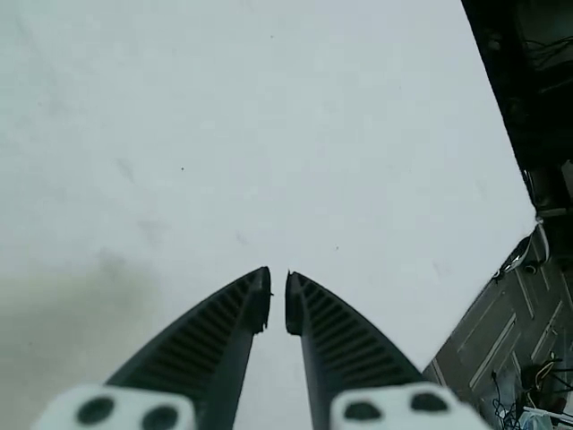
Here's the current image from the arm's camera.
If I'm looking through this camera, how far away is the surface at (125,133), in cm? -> 16.3 centimeters.
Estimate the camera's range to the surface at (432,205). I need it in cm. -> 29.5 centimeters.
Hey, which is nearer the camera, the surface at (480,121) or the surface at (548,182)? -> The surface at (480,121).
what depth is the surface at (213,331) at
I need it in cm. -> 10.2 centimeters.
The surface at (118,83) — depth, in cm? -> 16.5 centimeters.
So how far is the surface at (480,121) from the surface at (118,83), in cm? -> 30.7 centimeters.
